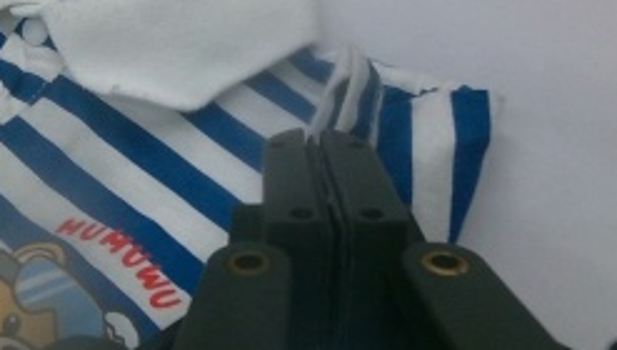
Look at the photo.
which is deeper the short sleeve at pixel (435, 123) or the point at (548, 246)

point at (548, 246)

distance from the point at (166, 201) to the short sleeve at pixel (435, 123) in cm?

7

Distance between the point at (340, 93) and the point at (548, 246) please
I need it in cm.

6

Identify whichever of the point at (515, 71) and the point at (121, 71) lies farther from the camera.

point at (515, 71)

dist the point at (243, 136) to the point at (121, 71) in cm?

4

Report the depth value at the point at (340, 93). I need it in cm.

12

Checking: how far is the point at (136, 43) from my camera right now in cm?

14

